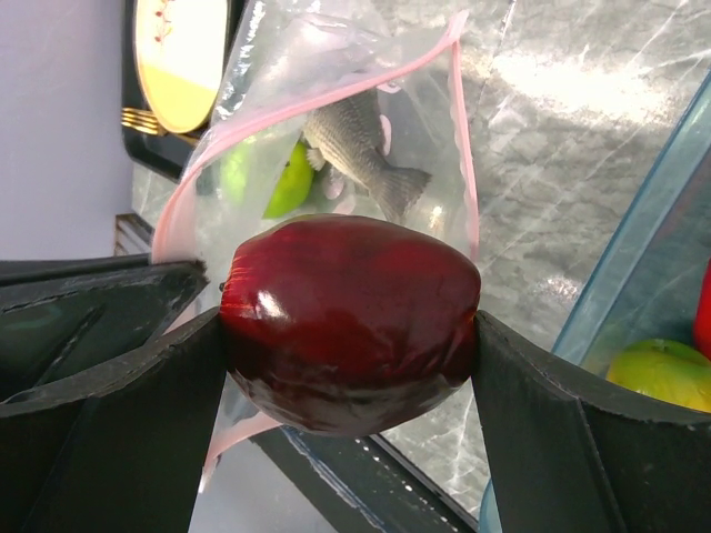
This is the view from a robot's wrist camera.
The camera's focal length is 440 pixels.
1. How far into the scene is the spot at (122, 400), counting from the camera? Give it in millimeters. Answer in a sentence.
The distance from the camera to the spot at (122, 400) is 82 mm.
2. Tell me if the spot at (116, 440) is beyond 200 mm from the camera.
no
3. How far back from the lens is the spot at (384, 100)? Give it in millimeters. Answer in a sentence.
In camera coordinates, the spot at (384, 100) has a depth of 324 mm.
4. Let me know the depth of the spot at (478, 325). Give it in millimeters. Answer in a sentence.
From where the picture was taken, the spot at (478, 325) is about 136 mm away.
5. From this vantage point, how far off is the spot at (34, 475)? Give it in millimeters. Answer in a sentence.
The picture puts the spot at (34, 475) at a depth of 62 mm.
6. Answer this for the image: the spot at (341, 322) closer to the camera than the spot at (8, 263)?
yes
